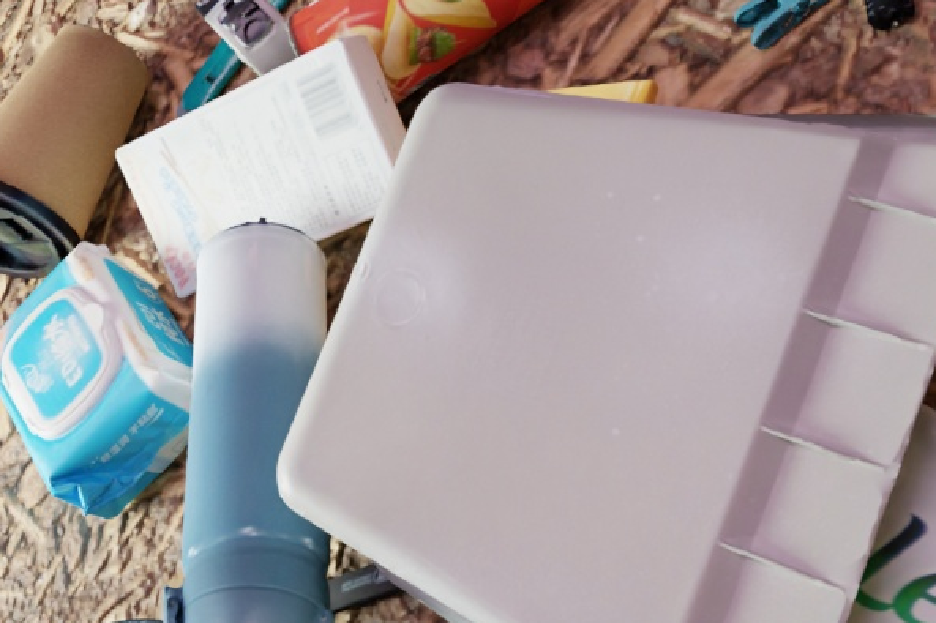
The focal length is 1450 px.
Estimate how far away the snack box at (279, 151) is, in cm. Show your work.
Endpoints: (145, 228), (399, 114)
True size ~ 13.9 cm
Size in pixels = sqrt((399 - 145)**2 + (228 - 114)**2) = 278 px
Distance from the camera = focal length * true size / size in pixels = 1450 * 13.9 / 278 = 72.5 cm
